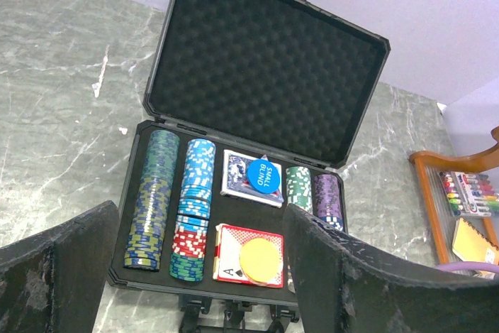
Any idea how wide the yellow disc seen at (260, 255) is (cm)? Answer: 5.1 cm
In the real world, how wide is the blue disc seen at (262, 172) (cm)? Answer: 5.0 cm
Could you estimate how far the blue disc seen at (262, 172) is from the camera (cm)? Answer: 41.4 cm
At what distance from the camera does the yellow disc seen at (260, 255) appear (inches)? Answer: 14.3 in
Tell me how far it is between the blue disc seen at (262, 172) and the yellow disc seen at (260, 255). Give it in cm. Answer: 11.2 cm
